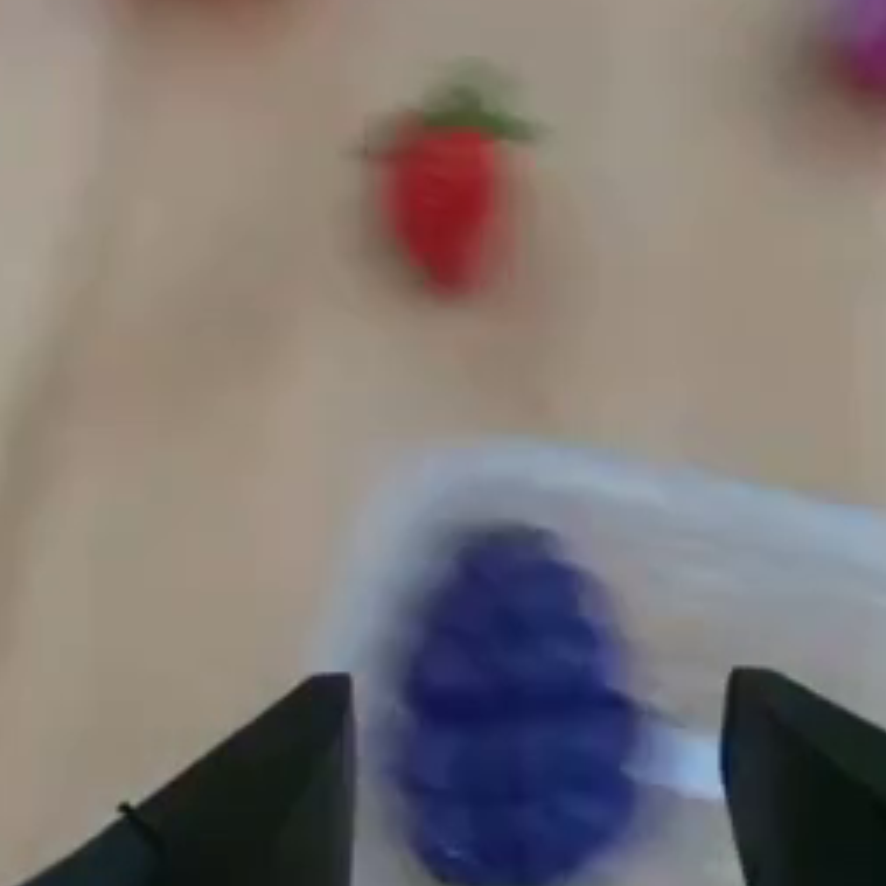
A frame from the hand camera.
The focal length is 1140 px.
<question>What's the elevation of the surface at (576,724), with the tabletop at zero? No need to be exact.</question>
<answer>Its height is 0.05 metres.</answer>
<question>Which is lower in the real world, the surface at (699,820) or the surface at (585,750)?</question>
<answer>It's the surface at (699,820).</answer>
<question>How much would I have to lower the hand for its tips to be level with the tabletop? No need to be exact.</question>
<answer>I'd estimate 0.12 metres.</answer>
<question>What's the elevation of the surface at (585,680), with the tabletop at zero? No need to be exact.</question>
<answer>It's 0.05 metres up.</answer>
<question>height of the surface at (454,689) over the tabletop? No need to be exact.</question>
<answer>Its height is 0.05 metres.</answer>
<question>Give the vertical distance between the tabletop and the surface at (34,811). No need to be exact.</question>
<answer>It's 0.00 metres up.</answer>
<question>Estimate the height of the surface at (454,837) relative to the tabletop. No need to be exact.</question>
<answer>Its height is 0.05 metres.</answer>
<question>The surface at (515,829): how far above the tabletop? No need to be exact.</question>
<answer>Its height is 0.05 metres.</answer>
